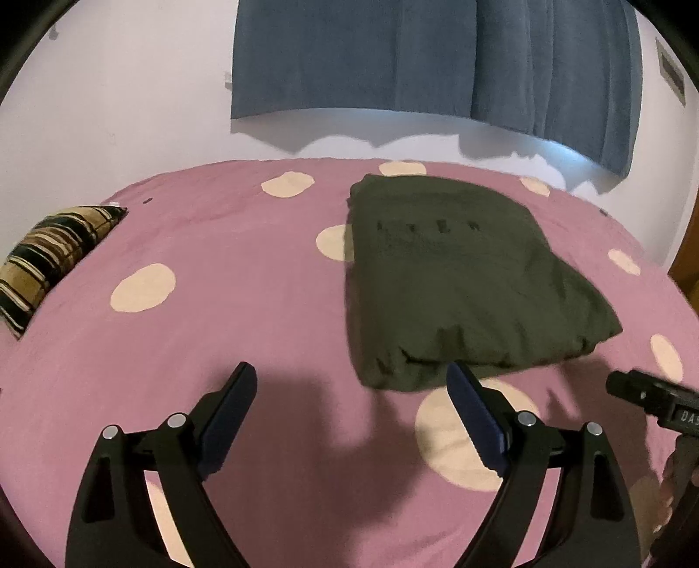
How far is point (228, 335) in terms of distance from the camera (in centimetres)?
22.7

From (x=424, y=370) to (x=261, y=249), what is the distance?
250 mm

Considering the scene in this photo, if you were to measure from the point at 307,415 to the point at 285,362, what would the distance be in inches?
1.99

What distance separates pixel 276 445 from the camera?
0.511 feet

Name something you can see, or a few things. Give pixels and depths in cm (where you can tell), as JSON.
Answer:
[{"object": "dark green shirt", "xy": [455, 280], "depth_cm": 20.4}, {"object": "blue curtain", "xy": [437, 57]}, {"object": "pink bedspread", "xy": [219, 271], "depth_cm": 29.6}]

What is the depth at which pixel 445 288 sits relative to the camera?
0.199 meters

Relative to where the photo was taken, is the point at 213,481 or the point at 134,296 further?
the point at 134,296

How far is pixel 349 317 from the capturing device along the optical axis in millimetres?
249

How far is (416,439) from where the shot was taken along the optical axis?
15.9 centimetres

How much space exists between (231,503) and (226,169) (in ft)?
2.208

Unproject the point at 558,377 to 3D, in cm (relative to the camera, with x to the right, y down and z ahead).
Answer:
(19.3, 7.9, 18.4)

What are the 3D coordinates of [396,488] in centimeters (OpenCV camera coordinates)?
(2.8, 12.2, 13.3)

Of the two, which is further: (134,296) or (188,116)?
(188,116)

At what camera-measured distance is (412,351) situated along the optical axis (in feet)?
0.567

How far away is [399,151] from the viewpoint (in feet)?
2.469

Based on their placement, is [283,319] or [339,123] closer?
[283,319]

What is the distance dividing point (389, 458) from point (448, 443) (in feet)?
0.136

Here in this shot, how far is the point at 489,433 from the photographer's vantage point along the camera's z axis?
0.068 metres
